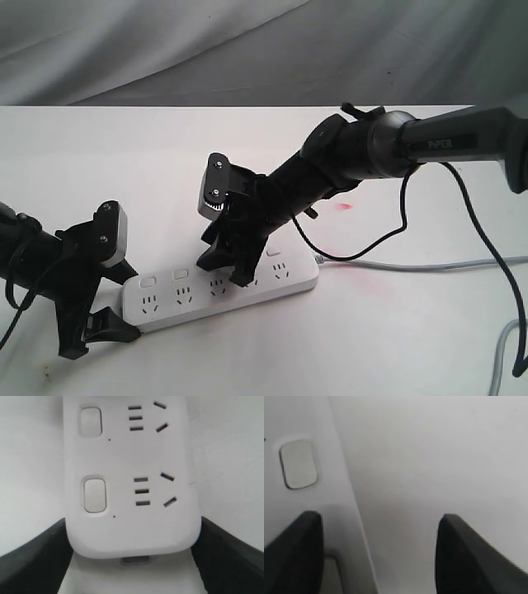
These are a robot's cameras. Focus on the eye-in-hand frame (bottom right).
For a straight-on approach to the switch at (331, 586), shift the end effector 1.4 cm left and 0.5 cm down.
